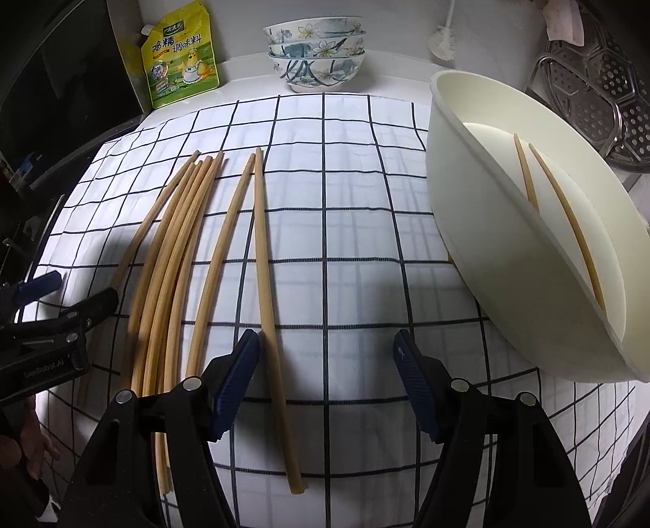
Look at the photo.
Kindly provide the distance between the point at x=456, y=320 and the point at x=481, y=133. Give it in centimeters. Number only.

19.3

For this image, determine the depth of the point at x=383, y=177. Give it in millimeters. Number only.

175

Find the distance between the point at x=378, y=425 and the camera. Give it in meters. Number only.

0.105

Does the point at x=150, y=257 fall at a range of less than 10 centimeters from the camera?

no

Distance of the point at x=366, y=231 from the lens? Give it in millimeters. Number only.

153

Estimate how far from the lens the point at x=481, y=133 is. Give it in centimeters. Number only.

18.2

